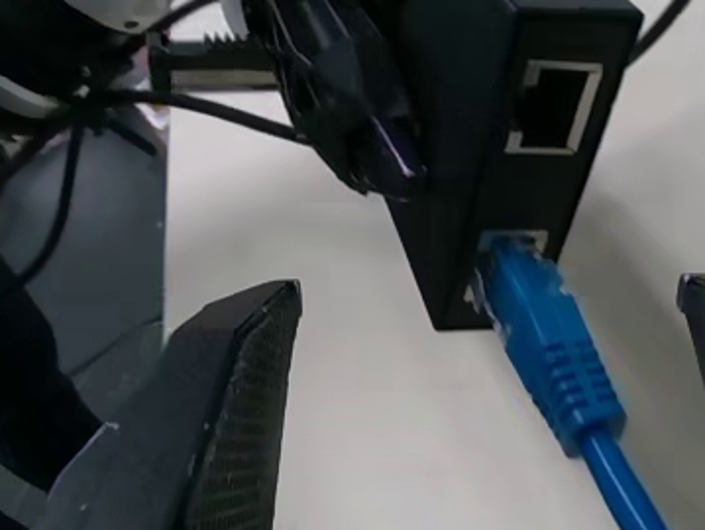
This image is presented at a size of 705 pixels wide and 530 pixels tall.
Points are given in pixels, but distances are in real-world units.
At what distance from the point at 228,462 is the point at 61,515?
0.047 ft

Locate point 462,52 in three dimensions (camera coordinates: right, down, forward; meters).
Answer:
(0.018, -0.035, 0.125)

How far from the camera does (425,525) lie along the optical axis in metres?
0.224

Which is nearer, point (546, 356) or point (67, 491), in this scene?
point (67, 491)

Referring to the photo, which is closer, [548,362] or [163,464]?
[163,464]

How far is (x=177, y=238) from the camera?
38.0cm

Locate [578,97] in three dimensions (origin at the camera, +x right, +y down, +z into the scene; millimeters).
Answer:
(35, -26, 116)

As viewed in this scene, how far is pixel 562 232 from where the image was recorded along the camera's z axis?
0.132 metres

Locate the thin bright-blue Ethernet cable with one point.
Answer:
(564, 352)

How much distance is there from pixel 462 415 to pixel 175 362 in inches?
7.14

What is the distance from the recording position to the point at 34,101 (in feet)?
0.907

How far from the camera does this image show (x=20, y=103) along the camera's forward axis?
0.275m

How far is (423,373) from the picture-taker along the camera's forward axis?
0.862 feet

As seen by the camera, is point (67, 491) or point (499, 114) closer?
point (67, 491)

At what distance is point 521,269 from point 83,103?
214mm

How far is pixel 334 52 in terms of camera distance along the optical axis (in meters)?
0.147

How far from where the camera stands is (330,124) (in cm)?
15.0

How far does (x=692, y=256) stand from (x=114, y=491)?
230mm
